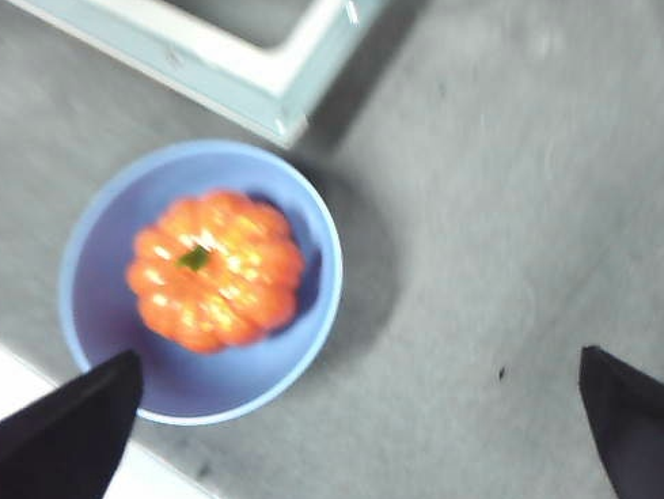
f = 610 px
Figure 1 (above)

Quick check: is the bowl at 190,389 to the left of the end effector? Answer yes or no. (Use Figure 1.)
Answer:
yes
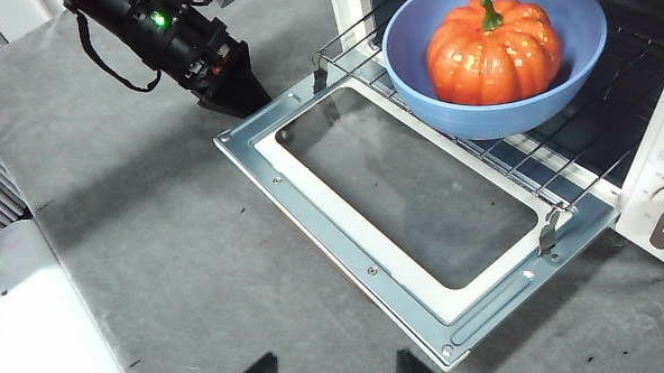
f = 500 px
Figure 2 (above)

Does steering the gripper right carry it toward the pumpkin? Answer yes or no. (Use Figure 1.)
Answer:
no
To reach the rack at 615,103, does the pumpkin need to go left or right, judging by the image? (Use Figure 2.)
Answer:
right
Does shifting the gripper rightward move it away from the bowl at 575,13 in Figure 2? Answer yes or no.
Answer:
no
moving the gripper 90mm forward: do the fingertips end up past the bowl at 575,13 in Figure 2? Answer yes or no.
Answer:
no
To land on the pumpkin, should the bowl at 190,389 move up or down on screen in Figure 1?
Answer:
up
